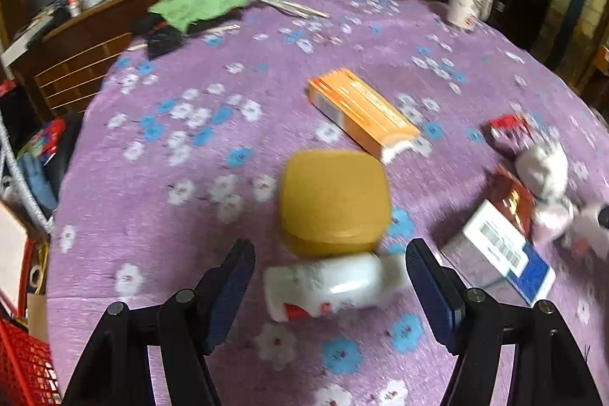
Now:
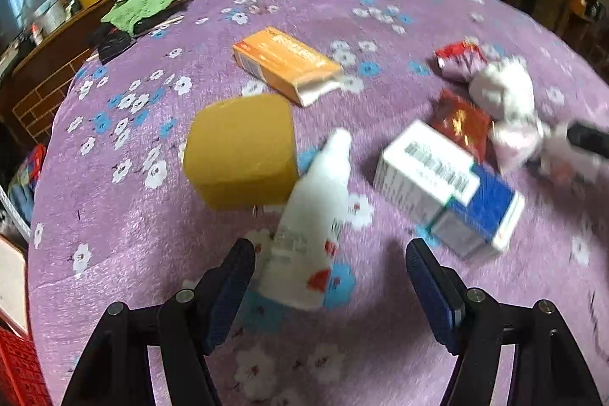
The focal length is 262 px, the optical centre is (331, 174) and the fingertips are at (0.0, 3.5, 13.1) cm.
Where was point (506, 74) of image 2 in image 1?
[552, 159]
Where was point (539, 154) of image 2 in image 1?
[566, 231]
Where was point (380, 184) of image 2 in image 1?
[451, 252]
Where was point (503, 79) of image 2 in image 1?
[549, 163]
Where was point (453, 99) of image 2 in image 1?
[506, 176]
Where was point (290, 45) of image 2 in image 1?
[370, 96]
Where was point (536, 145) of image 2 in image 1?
[566, 226]
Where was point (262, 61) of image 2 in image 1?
[345, 109]
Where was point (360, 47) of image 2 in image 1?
[424, 104]
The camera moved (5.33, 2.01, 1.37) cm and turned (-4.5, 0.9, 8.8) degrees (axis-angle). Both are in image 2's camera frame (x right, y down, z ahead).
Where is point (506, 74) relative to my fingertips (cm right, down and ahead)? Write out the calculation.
In image 1: (552, 159)
Lens distortion: too large to triangulate
Depth ≈ 15.6 cm
Right of the camera ≈ 13.4 cm
Down from the camera ≈ -7.7 cm
Offset = (right, down, depth) − fingertips = (13.4, -7.7, 15.6) − (0.0, 3.5, 13.1) = (13.4, -11.2, 2.5) cm
Between the fingers? no
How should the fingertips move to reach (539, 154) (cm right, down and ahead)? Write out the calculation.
In image 1: (566, 231)
Lens distortion: too large to triangulate
Depth ≈ 14.9 cm
Right of the camera ≈ 15.6 cm
Down from the camera ≈ -1.5 cm
Offset = (right, down, depth) − fingertips = (15.6, -1.5, 14.9) − (0.0, 3.5, 13.1) = (15.6, -5.0, 1.8) cm
Between the fingers? no
